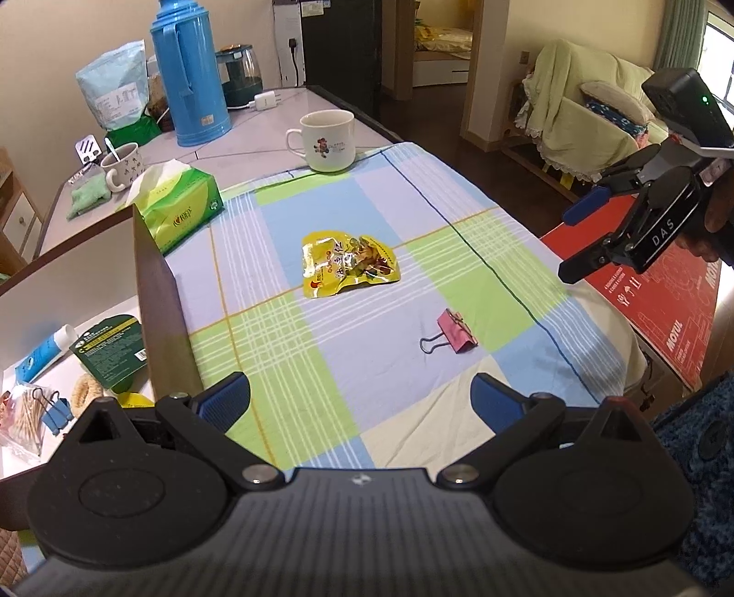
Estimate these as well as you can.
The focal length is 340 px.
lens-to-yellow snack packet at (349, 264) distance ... 38 centimeters
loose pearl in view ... No
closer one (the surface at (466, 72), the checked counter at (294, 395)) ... The checked counter at (294, 395)
